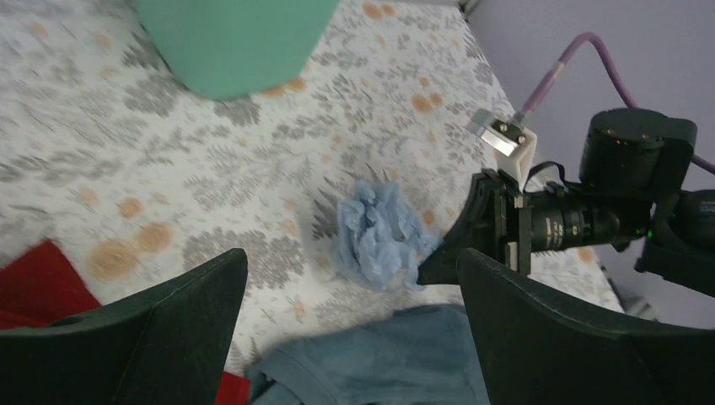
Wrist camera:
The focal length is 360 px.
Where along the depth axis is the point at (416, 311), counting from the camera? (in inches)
17.3 inches
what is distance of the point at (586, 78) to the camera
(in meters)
0.683 meters
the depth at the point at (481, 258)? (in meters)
0.127 meters
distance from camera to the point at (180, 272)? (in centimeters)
35.9 centimeters
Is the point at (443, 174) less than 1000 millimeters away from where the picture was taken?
yes
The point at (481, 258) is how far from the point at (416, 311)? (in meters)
0.332 meters
